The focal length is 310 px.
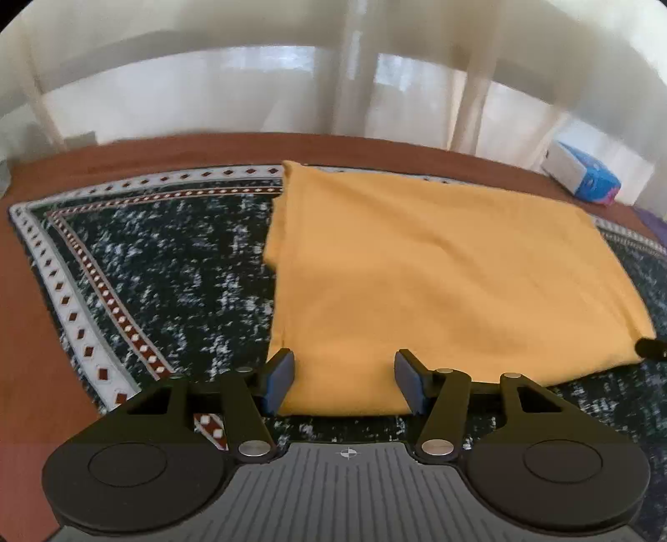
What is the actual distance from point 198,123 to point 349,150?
21.4 centimetres

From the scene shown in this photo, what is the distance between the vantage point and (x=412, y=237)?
0.719 ft

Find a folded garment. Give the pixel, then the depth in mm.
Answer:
(442, 271), 202 mm

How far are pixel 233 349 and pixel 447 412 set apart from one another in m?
0.136

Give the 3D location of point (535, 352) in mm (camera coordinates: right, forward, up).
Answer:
(123, 173, -44)

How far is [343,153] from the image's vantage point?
1.115ft

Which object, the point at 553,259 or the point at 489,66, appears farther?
the point at 489,66

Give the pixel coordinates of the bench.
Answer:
(25, 334)

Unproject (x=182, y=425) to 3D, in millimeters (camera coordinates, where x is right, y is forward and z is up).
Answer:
(-40, 64, -34)

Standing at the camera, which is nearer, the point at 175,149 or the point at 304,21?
the point at 304,21

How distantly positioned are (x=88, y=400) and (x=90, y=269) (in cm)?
11.0

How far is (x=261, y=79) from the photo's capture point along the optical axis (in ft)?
1.033

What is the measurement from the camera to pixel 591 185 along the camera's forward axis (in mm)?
368

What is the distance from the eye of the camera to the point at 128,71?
0.265 m

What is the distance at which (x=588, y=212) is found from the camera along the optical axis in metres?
0.364

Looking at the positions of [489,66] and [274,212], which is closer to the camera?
[274,212]

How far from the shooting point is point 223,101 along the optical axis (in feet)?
1.088

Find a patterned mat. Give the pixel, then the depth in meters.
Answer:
(167, 271), 0.199 meters

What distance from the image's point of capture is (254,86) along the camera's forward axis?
0.322m

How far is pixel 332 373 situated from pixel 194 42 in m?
0.392
